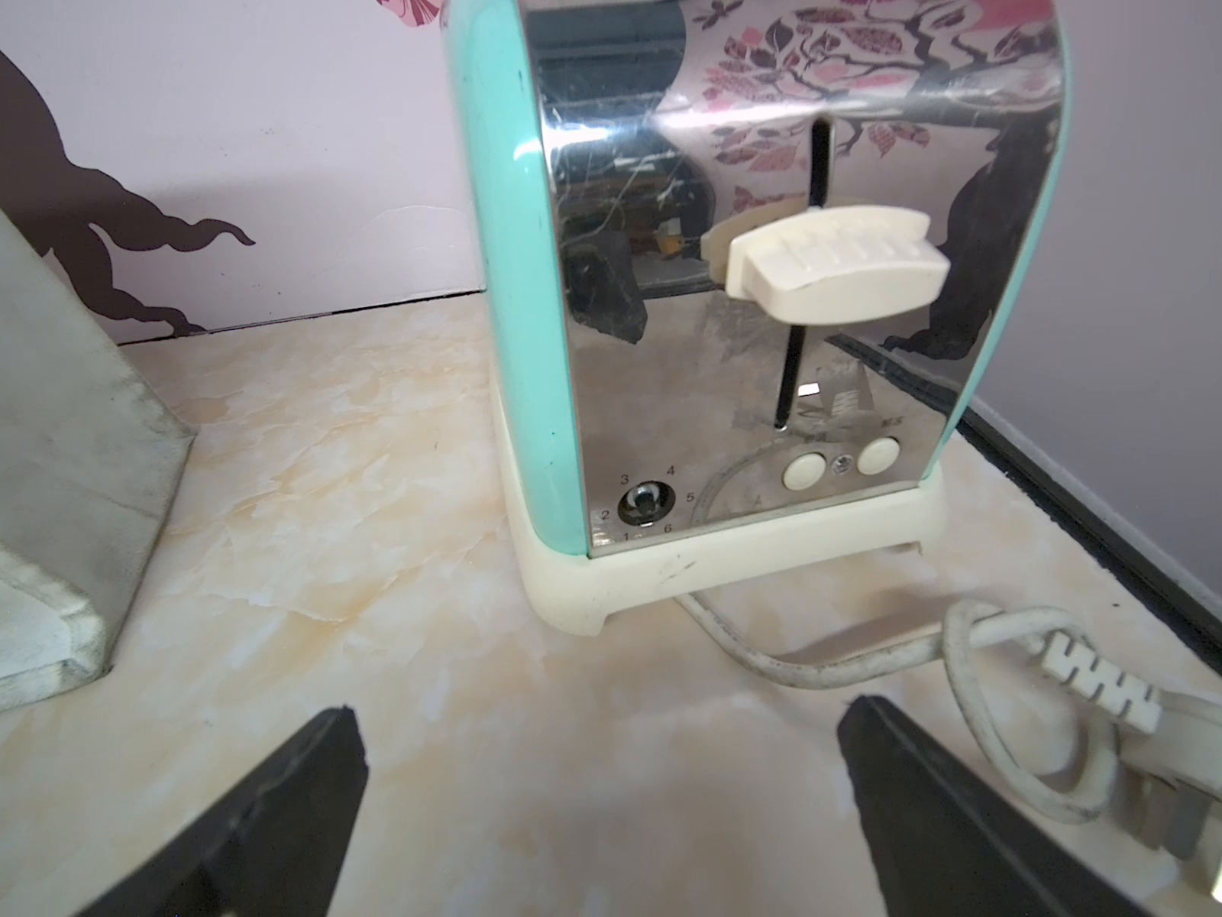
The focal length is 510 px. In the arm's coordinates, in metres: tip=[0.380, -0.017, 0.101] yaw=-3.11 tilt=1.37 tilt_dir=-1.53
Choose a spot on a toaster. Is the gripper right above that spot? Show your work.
Toaster: pixel (762, 179)
Where the gripper would land: (624, 888)
Offset right in the picture: about 0.043 m
Offset up in the picture: about 0.098 m
Picture right, in the arm's axes = (cos(yaw), sin(yaw)) = (cos(-3.11), sin(-3.11)) = (-1.000, -0.032)
Picture up, in the arm's axes = (-sin(yaw), cos(yaw)) = (0.032, -1.000)
Move = offset right * picture right + offset up * picture up = 0.043 * (-1.000, -0.032) + 0.098 * (0.032, -1.000) = (-0.040, -0.099) m
New position = tip + move = (0.380, -0.017) + (-0.040, -0.099) = (0.340, -0.116) m
Length of the move = sqrt((-0.040)^2 + (-0.099)^2) = 0.107 m
Lined up (within 0.02 m)? 0.107 >= 0.02, so no
